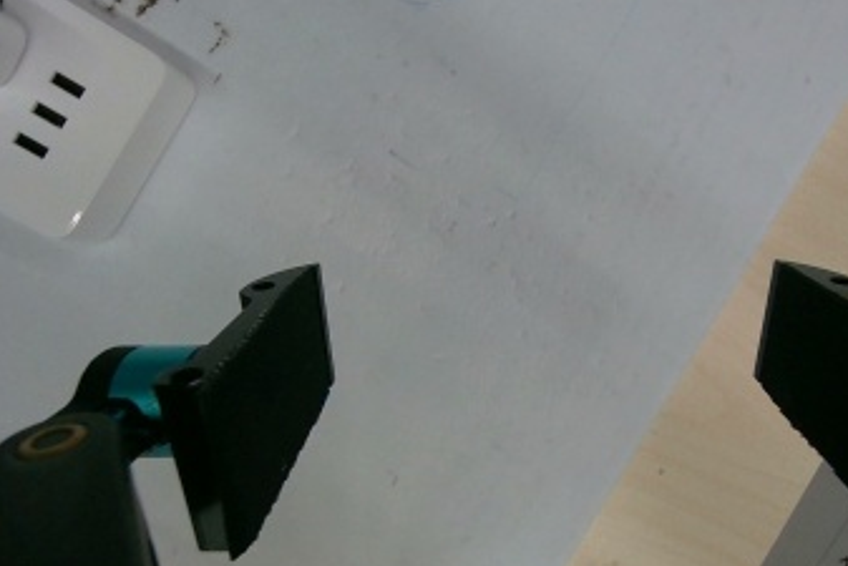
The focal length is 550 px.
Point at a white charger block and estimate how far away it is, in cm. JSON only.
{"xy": [66, 132], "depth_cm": 21.8}
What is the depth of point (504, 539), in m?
0.286
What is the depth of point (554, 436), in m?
0.286
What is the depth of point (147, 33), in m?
0.246
